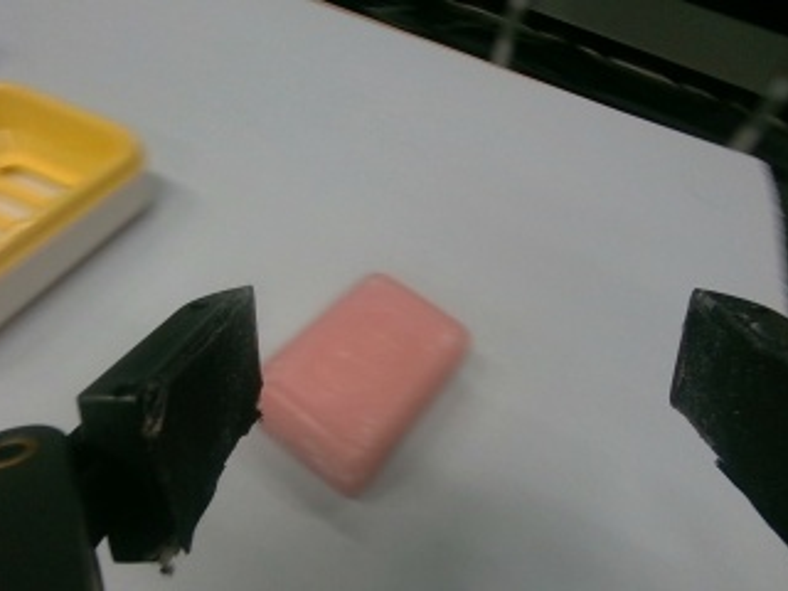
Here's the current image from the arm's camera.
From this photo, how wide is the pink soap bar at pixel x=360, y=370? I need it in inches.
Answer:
2.0 in.
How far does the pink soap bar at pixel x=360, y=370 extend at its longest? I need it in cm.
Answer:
7.5 cm.
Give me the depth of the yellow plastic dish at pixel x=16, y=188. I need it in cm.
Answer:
23.8 cm.
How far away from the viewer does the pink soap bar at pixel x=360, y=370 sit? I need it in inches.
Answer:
7.4 in.
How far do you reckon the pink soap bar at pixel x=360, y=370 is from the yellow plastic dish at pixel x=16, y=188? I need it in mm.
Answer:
183 mm.
